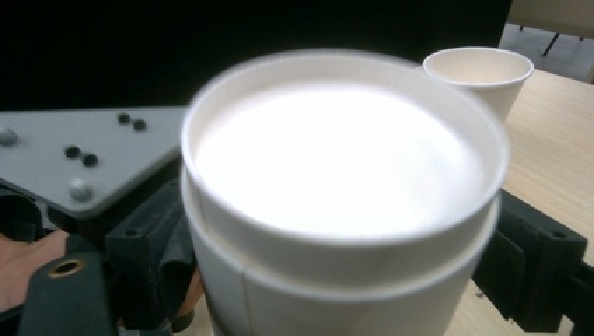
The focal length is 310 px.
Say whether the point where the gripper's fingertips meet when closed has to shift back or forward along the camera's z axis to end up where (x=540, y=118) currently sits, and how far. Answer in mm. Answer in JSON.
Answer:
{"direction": "forward", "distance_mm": 273}

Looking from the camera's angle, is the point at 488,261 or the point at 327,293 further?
the point at 488,261

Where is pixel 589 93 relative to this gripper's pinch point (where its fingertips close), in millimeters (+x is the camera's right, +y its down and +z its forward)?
(395, -110, 306)

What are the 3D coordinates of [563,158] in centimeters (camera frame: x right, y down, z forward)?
(28.6, -1.0, 32.3)

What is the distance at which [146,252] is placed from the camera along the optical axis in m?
0.06

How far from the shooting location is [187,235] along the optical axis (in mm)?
74

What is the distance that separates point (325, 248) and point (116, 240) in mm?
45

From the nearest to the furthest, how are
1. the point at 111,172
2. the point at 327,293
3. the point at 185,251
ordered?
the point at 327,293 < the point at 185,251 < the point at 111,172

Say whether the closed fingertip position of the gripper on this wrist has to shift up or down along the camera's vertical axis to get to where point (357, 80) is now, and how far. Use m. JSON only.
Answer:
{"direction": "up", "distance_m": 0.030}

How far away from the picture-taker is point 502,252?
0.07 meters

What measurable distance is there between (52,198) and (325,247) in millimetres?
86

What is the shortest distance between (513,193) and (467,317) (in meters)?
0.15

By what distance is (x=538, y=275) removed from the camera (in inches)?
2.58

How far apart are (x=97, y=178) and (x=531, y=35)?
2.77 meters

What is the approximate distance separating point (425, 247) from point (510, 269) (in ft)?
0.12

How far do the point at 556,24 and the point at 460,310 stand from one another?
179.6 centimetres

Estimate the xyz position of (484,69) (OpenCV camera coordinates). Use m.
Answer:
(0.186, -0.098, 0.300)

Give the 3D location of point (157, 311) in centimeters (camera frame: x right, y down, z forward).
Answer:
(-3.1, 3.2, 6.8)

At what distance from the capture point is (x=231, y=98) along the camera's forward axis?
7.4 cm

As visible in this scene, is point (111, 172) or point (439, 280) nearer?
point (439, 280)

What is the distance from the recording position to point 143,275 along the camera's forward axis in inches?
2.54

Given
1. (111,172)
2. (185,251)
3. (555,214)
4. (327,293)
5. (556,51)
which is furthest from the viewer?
(556,51)

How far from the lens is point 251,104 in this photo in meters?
0.07

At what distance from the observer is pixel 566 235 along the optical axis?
64mm

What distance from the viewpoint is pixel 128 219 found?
0.227 ft

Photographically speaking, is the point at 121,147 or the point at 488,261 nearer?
the point at 488,261

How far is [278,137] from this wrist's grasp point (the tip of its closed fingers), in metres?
0.05
